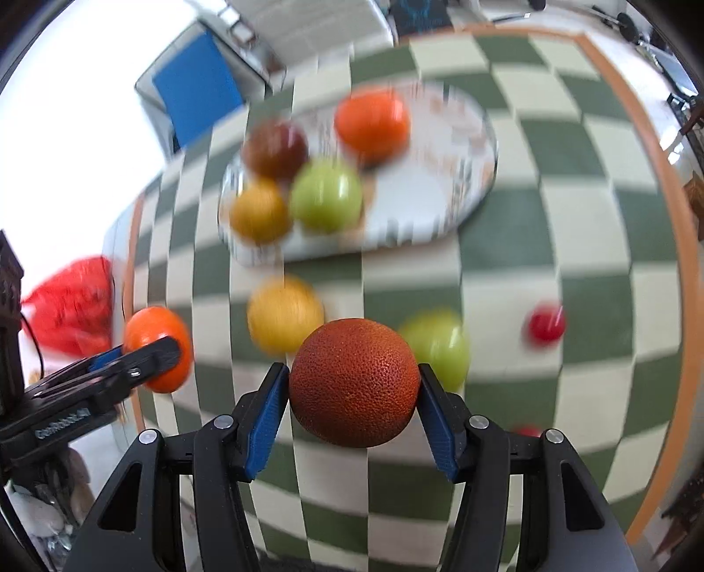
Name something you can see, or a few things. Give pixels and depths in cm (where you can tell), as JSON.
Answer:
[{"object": "red bag", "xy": [73, 304]}, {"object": "yellow citrus", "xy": [284, 315], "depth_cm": 18.7}, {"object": "cherry tomato", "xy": [546, 326], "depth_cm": 14.5}, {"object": "plate", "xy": [423, 207], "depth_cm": 19.4}, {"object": "green apple", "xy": [440, 346], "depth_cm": 15.0}]

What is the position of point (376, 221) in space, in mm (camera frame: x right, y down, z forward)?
(21, -61, 208)

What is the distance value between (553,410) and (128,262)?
0.704 metres

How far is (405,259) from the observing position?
209 mm

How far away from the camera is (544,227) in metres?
0.164

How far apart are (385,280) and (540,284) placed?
0.402 ft

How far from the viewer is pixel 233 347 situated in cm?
27.7

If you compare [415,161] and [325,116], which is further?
[325,116]

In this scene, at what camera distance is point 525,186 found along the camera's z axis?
170 mm

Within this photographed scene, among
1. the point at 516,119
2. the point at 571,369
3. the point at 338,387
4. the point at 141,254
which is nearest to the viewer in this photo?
the point at 338,387

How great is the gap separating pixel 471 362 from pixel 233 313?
9.42 inches

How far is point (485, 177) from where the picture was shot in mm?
161

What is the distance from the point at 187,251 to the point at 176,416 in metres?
0.253

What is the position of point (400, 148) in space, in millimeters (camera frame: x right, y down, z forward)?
(40, -120, 190)

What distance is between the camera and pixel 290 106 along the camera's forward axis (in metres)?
0.272

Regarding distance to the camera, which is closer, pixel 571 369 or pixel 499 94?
pixel 571 369

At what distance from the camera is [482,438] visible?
0.205ft

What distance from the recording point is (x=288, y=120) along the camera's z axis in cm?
23.5
